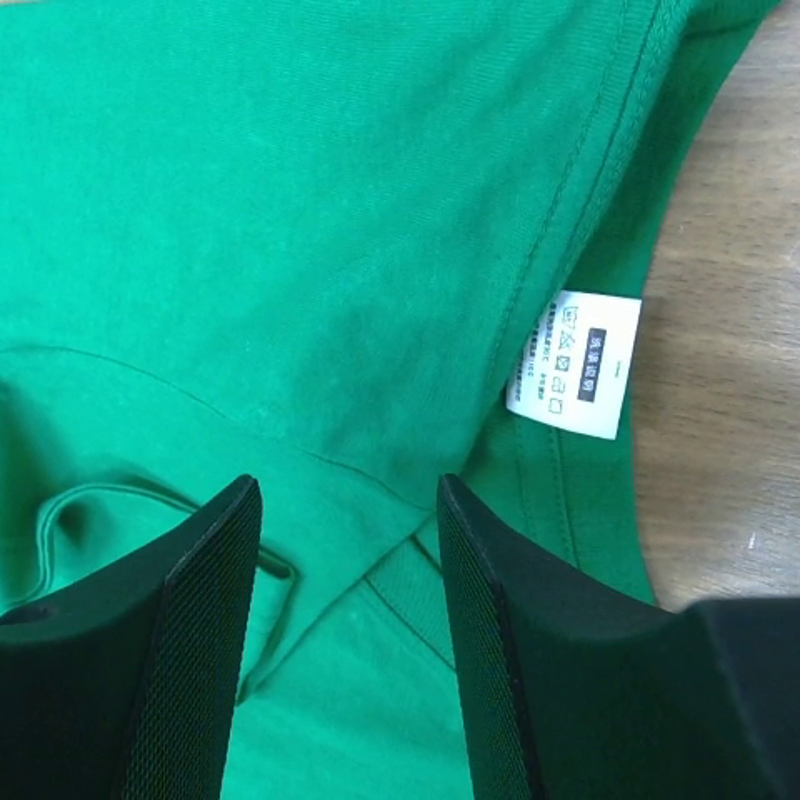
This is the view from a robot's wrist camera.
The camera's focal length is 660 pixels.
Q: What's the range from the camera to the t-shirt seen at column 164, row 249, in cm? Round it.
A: approximately 20 cm
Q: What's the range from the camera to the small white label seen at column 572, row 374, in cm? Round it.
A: approximately 15 cm
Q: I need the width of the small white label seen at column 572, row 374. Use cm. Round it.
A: approximately 2 cm
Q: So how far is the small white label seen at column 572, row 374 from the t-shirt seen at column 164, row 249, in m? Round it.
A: approximately 0.13 m
